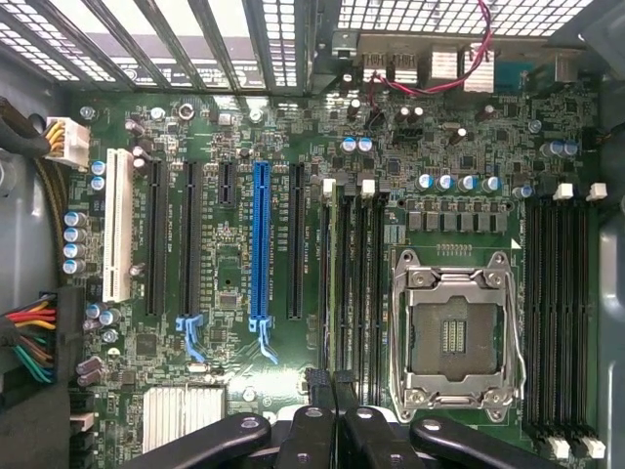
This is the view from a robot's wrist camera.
Estimate the camera's range to the spot at (483, 412). (in inches)
9.1 inches
Camera-to-spot at (156, 211) range? (in inches)
8.8 inches
From the camera's viewpoint, is the spot at (30, 452) closer in than the socket located at (454, 337)? True or false?
true
